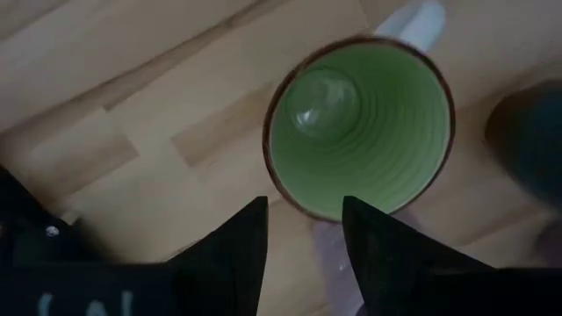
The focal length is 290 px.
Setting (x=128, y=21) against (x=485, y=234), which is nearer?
(x=128, y=21)

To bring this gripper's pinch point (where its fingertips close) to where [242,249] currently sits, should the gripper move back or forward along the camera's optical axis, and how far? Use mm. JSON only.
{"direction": "back", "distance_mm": 44}

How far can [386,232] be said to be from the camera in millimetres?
74

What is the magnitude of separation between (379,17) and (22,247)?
0.331 meters

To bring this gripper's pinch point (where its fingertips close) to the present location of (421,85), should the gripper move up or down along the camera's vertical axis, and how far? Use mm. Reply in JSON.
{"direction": "up", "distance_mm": 52}

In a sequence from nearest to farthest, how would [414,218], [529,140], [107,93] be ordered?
[529,140]
[107,93]
[414,218]

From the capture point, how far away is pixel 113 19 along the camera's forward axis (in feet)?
0.648

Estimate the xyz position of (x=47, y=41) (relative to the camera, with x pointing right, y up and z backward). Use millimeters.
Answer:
(-167, 85, -200)

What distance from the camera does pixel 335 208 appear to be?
14.3 cm

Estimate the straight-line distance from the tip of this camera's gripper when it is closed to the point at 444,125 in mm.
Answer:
72

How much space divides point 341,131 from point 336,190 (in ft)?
0.222

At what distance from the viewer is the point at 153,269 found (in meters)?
0.036

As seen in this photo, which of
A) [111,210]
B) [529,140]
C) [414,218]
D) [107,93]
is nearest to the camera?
[529,140]

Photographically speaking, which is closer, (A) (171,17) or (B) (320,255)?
(A) (171,17)

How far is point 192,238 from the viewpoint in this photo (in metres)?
0.265

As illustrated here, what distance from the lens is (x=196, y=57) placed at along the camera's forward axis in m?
0.210

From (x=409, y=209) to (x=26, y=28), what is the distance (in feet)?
1.100

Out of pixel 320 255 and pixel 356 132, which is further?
pixel 320 255

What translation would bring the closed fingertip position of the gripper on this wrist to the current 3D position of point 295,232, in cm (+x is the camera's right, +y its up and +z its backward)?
(0.2, -4.9, -16.0)

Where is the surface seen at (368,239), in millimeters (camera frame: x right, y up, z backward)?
(24, -22, -80)

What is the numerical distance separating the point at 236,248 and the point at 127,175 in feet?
0.695

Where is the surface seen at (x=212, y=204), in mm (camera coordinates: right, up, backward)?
(-63, -39, -253)

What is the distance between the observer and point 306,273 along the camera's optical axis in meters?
0.287

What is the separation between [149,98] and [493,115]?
27.5cm

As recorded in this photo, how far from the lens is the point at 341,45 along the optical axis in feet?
0.378

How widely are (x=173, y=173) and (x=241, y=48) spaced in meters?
0.117

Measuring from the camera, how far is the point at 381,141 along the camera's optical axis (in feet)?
0.547
